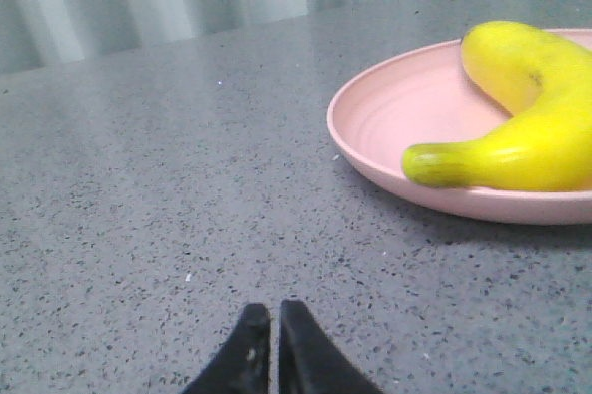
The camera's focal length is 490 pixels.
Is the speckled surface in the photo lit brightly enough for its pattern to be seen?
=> Yes, the lighting is sufficient for the speckled pattern to be clearly visible.
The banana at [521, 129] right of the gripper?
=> Yep.
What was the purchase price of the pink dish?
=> The purchase price of the pink dish cannot be determined from the photo.
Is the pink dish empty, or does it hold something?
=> The pink dish is not empty, as it holds a yellow, curved item resembling a banana.
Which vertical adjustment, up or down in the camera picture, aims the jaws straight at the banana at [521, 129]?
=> Up, in the camera frame.
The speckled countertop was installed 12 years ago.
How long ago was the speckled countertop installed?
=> 12 years ago.
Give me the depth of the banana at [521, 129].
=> I'd estimate 0.193 m.
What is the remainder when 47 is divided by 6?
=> The remainder when 47 is divided by 6 is 5.
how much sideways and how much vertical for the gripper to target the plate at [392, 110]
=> Adjust 0.081 m to the right and 0.027 m up.
